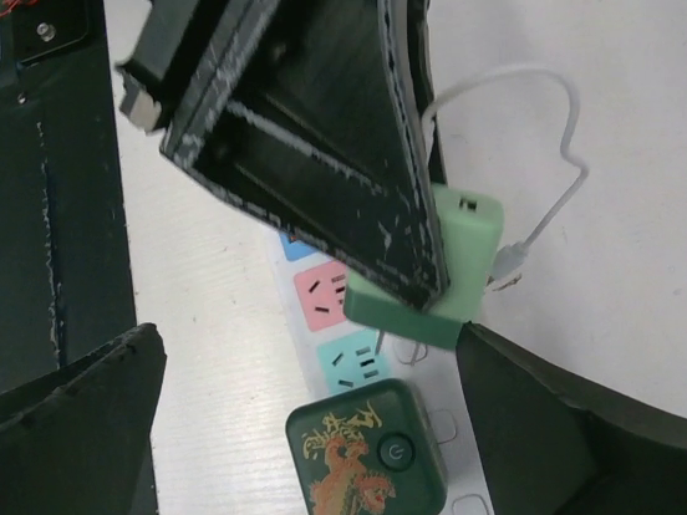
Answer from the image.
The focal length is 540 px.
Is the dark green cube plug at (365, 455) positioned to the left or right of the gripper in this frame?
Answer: right
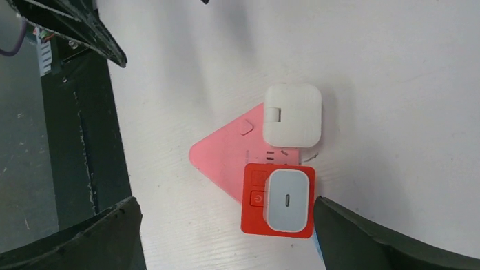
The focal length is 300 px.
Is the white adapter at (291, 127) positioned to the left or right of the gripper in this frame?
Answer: right
